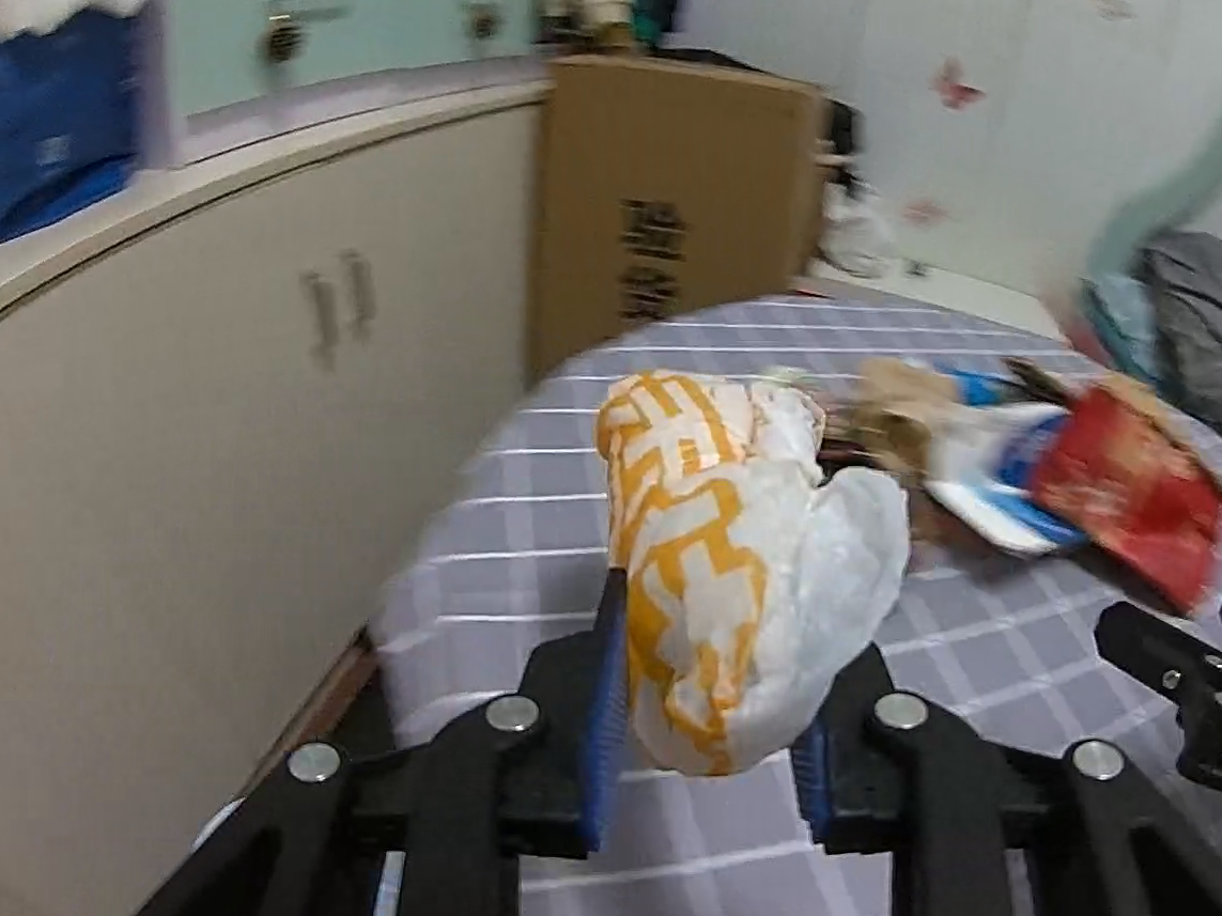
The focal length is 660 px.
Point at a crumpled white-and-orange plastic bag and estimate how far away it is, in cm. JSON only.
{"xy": [738, 553], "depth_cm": 9.5}
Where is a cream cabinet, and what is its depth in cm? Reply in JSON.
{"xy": [160, 392], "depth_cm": 46.8}
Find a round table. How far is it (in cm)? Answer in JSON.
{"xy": [1005, 670], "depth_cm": 23.7}
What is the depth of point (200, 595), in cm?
55.8
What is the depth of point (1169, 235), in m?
1.36
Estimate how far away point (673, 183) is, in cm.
103.0
